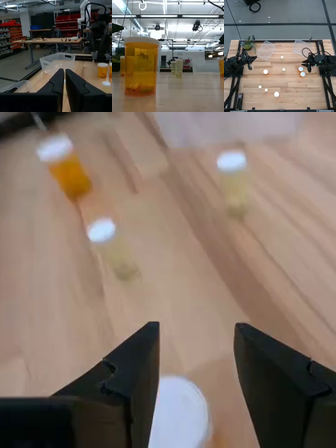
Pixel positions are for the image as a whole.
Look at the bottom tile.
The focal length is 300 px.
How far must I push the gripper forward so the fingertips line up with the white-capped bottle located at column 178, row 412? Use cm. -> 3 centimeters
